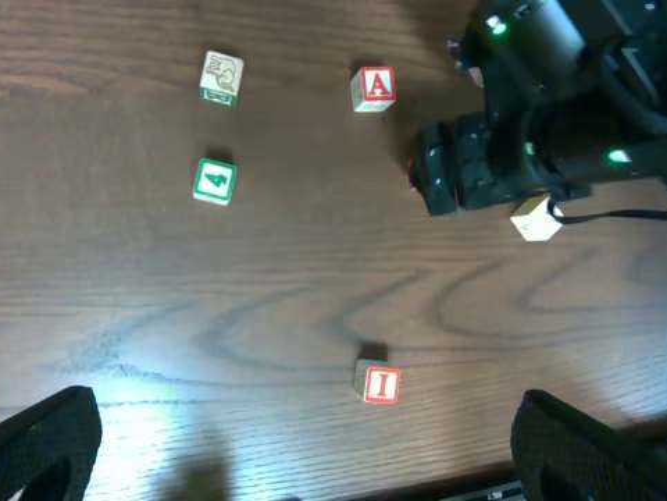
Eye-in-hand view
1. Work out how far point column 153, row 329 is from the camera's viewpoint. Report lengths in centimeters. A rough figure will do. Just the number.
37
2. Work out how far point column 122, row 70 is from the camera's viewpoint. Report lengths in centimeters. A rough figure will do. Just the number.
36
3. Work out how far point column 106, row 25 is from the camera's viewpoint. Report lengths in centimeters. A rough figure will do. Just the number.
36
